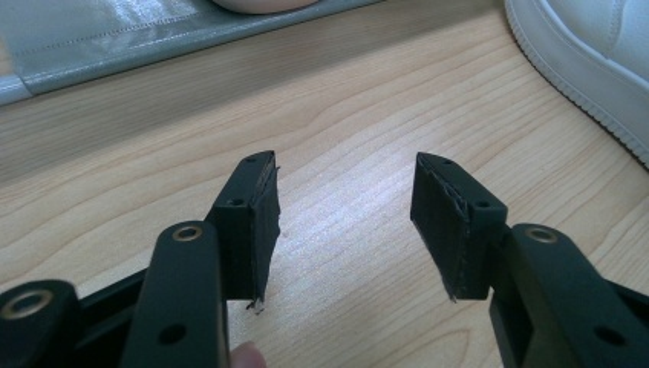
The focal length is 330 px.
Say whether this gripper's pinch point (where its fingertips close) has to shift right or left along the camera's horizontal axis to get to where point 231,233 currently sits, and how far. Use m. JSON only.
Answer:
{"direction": "left", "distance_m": 0.031}

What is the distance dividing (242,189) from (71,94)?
14.1 cm

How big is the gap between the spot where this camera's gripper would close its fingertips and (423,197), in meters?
0.022

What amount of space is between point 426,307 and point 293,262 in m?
0.059

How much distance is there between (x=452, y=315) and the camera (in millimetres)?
139

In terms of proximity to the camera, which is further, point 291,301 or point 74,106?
point 74,106

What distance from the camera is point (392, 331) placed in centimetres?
13.2

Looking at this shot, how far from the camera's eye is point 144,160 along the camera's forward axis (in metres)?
0.153

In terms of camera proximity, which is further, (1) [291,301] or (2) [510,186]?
(2) [510,186]

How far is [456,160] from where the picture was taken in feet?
0.603

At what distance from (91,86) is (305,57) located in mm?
118

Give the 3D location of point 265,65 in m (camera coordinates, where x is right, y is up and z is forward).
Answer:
(-0.035, 0.071, 0.197)

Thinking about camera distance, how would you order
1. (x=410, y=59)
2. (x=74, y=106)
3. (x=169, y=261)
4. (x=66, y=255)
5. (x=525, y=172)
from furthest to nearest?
(x=410, y=59)
(x=525, y=172)
(x=74, y=106)
(x=66, y=255)
(x=169, y=261)

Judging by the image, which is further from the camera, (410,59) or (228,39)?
(410,59)

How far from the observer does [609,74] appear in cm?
20.0

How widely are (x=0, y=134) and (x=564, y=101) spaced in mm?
322

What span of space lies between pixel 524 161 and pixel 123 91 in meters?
0.224

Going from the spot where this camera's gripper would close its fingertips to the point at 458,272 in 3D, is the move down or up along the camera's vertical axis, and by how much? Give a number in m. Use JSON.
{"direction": "down", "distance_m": 0.020}

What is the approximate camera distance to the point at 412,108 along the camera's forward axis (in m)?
0.199

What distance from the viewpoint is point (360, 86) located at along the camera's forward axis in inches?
7.91

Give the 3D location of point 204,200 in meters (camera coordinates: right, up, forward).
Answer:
(-0.054, -0.007, 0.148)

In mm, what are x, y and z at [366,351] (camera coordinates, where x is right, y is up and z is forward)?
(16, -64, 127)

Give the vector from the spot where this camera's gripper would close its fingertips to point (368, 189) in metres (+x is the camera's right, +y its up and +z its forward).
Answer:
(0.012, -0.001, 0.053)

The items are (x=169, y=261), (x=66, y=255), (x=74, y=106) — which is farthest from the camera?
(x=74, y=106)

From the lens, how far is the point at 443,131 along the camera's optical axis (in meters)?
0.193

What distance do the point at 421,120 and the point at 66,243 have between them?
182 mm

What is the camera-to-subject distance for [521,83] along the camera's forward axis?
9.02 inches
